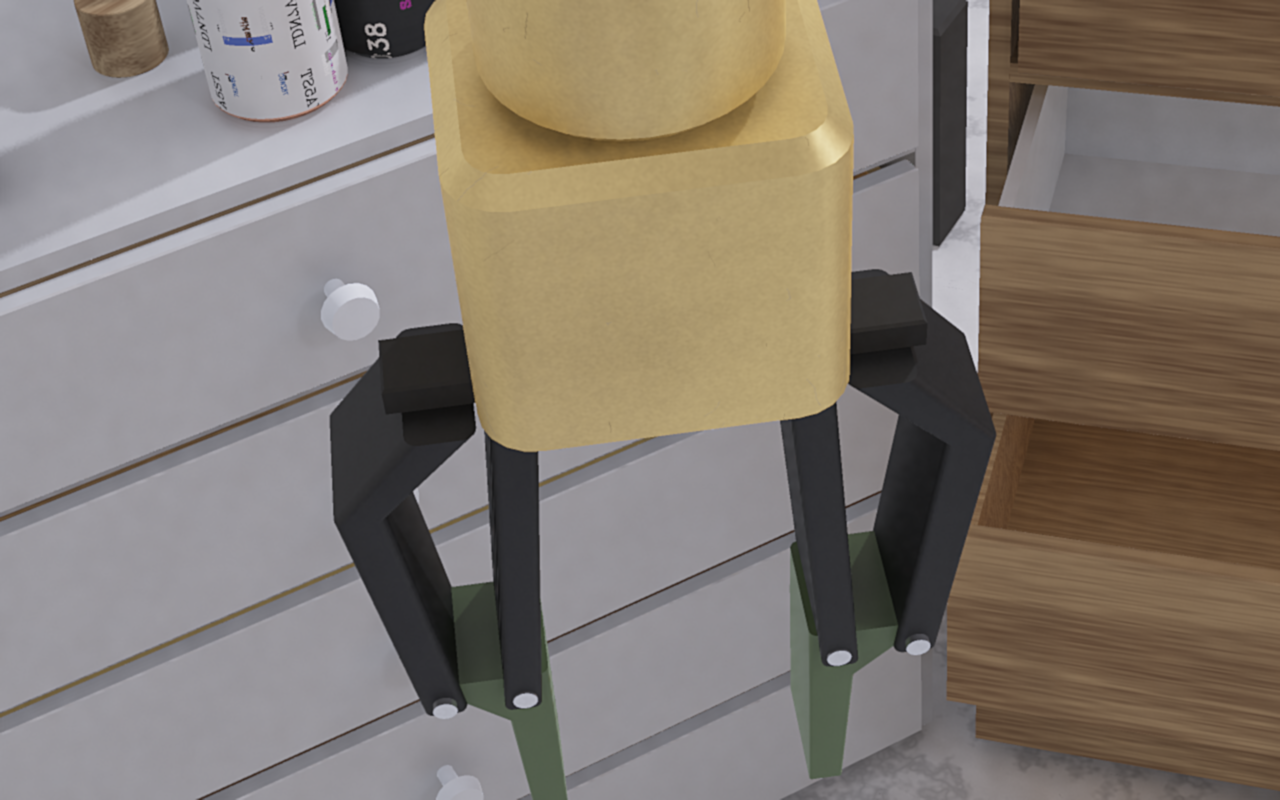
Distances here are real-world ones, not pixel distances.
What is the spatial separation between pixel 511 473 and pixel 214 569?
782mm

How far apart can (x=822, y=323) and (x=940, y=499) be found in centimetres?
6.6

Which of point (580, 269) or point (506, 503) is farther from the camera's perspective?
point (506, 503)

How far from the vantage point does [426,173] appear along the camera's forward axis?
1.045 metres

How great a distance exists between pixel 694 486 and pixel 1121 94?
1.304ft

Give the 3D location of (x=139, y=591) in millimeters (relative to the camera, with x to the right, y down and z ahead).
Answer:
(-249, 95, 1107)

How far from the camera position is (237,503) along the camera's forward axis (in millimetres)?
1105

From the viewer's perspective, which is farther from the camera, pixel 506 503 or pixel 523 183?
pixel 506 503

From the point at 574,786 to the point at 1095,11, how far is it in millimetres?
555

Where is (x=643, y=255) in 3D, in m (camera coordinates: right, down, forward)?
(0.001, -0.021, 0.319)

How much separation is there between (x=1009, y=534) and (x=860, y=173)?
21.7 cm

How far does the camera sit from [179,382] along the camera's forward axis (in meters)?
1.046

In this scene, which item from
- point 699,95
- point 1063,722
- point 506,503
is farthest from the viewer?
point 1063,722

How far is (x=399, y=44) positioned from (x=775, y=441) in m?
0.340

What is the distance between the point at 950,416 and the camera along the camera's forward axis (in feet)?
1.224

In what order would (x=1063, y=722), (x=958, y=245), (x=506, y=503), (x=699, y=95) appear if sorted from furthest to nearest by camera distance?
(x=958, y=245) → (x=1063, y=722) → (x=506, y=503) → (x=699, y=95)

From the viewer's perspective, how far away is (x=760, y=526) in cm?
130.9

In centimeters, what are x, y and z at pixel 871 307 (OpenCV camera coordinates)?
(3.8, -1.5, 36.9)

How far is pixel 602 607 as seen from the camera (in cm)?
128.2

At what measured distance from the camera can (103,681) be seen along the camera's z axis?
3.734 feet

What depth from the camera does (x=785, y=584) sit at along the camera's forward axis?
4.432ft

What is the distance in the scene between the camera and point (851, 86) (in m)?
1.143
